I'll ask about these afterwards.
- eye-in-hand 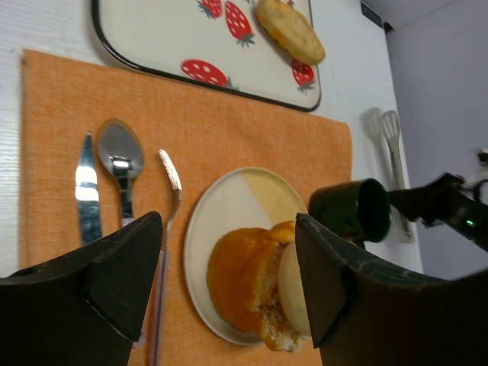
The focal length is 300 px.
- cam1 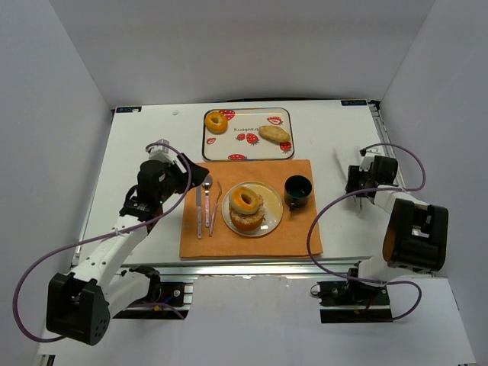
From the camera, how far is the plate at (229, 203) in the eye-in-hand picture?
Around 35.0 centimeters
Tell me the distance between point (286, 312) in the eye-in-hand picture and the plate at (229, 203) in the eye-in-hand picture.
Around 14.2 centimeters
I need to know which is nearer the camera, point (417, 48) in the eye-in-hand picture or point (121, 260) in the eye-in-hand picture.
Point (121, 260) in the eye-in-hand picture
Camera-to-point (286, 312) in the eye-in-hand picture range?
Around 24.9 centimeters
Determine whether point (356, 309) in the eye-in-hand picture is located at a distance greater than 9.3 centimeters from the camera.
No
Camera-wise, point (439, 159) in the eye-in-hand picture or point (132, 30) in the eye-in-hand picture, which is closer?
Point (132, 30) in the eye-in-hand picture
